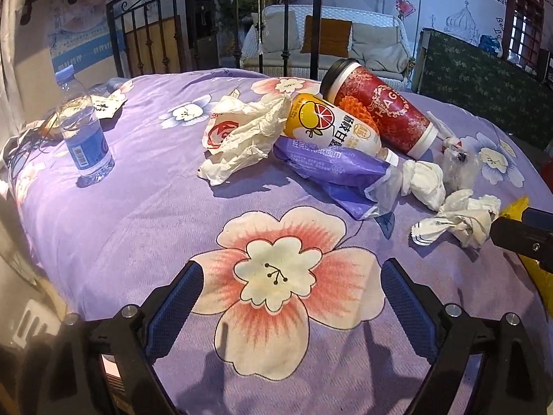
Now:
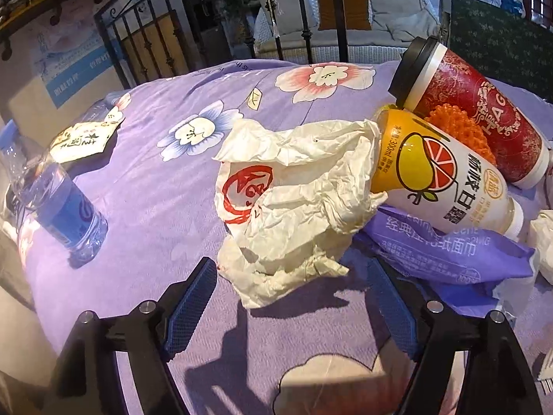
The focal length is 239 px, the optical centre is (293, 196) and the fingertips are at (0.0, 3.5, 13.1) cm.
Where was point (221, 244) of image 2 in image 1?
[201, 164]
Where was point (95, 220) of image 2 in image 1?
[107, 157]
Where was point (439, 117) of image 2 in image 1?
[343, 104]
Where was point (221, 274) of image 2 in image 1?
[199, 175]
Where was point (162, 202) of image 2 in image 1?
[162, 148]
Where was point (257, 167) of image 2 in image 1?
[230, 122]
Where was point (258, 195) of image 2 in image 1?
[228, 135]
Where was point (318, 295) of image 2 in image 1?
[254, 186]
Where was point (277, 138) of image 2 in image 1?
[243, 103]
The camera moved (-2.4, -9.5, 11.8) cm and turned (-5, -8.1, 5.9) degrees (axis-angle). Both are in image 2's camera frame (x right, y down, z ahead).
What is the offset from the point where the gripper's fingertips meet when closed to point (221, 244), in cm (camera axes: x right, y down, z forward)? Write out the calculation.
Same point in image 1: (201, 164)
Lens distortion: small
Corrected for the turn = (201, 164) rotated by (5, 8.1, -5.9) degrees = (233, 152)
Disparity in y = 152 - 244 = -92 px
Pixels from centre = 152 - 196 = -44 px
Depth = (focal length × move down - pixels from centre × move ahead) / disparity = (239 × (-9.5) - (-44) × 11.8) / (-92) = (-2270.5 - (-519.2)) / (-92) = -1751.3 / (-92) = 19.0 cm
Right of the camera ≈ -6.0 cm
Down from the camera ≈ 4.0 cm
From the fingertips = (right, down, depth) - fingertips = (-6.0, 4.0, 19.0) - (0.0, 3.5, 13.1) = (-6.0, 0.5, 5.9) cm
Between the fingers? no
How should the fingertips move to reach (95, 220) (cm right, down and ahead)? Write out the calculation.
Same point in image 1: (107, 157)
Lens distortion: too large to triangulate
Depth ≈ 21.1 cm
Right of the camera ≈ -23.6 cm
Down from the camera ≈ 2.8 cm
From the fingertips = (right, down, depth) - fingertips = (-23.6, 2.8, 21.1) - (0.0, 3.5, 13.1) = (-23.6, -0.7, 8.0) cm
Between the fingers? no
